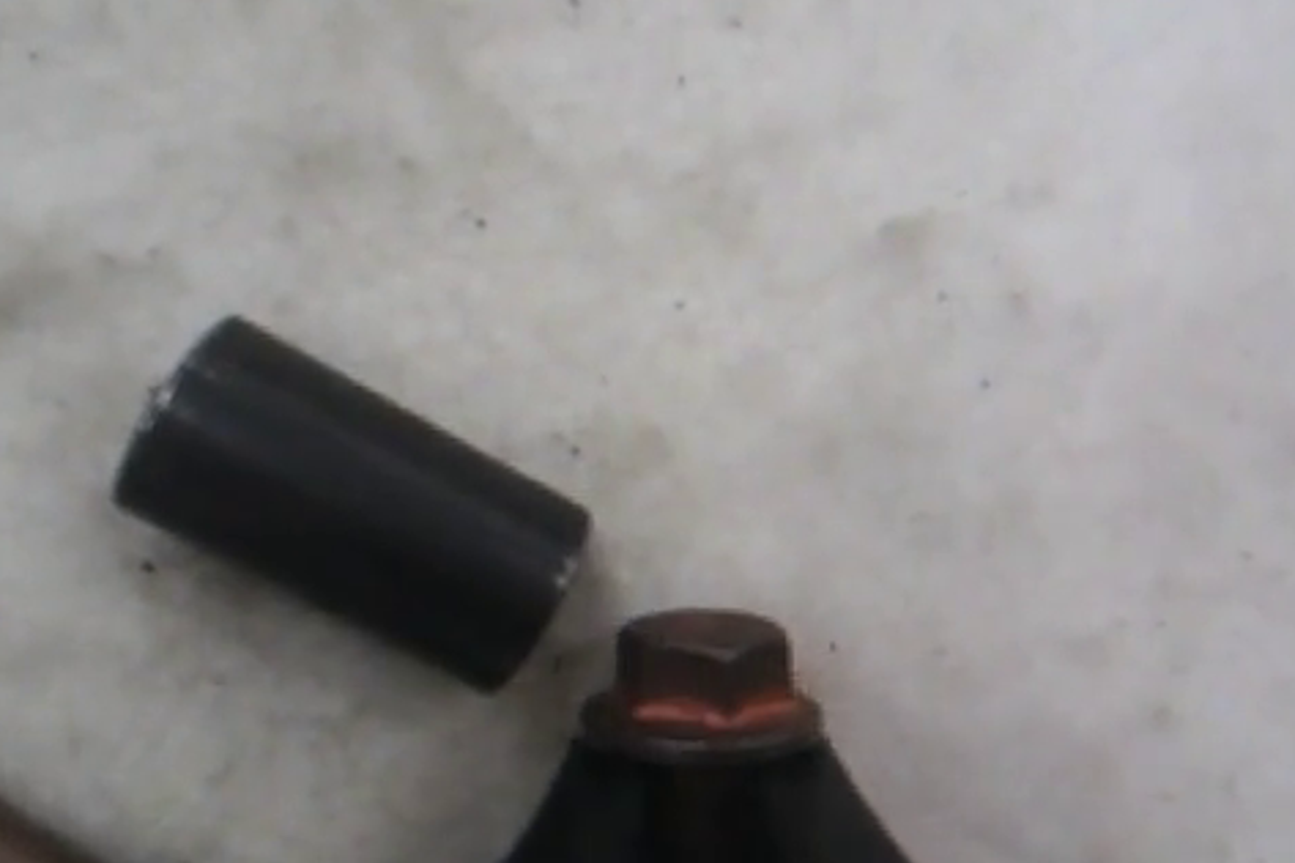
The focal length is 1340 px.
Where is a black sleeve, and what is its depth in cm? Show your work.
Location: (349, 538)
Opposite edges: (152, 398), (559, 605)
Span in pixels = √((559 − 152)² + (605 − 398)²) = 457 px
Physical span ≈ 3.3 cm
Depth = focal length × physical span / span in pixels = 1340 × 3.3 / 457 = 9.7 cm
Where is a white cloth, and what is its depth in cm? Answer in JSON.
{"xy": [1137, 226], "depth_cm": 13.1}
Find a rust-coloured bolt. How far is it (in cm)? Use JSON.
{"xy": [699, 678], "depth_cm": 10.5}
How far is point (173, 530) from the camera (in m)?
0.102
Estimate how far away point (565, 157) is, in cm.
11.9
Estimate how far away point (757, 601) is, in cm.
12.4
